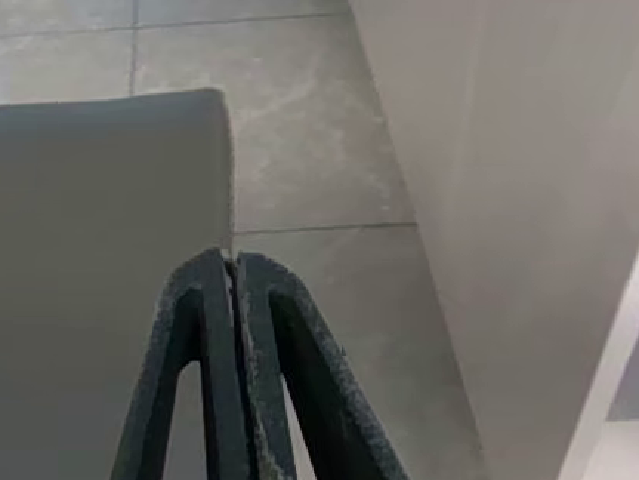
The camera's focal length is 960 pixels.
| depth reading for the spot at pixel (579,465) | 0.73 metres. |
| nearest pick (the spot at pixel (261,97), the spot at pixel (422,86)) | The spot at pixel (422,86). |
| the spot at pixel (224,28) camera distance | 1.76 metres. |
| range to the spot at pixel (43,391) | 0.31 metres. |
